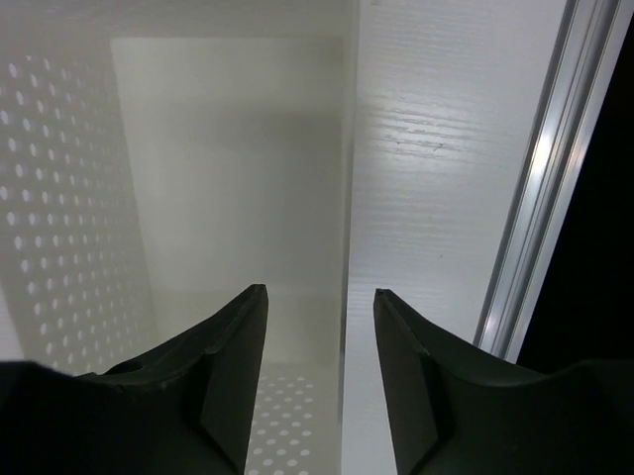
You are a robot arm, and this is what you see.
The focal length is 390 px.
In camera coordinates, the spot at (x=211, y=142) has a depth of 0.208 meters.
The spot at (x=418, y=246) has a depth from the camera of 0.225 meters.
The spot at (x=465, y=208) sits 0.217 meters from the camera.
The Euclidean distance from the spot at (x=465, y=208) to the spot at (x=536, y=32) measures 0.091 meters.
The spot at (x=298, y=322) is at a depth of 0.246 meters.
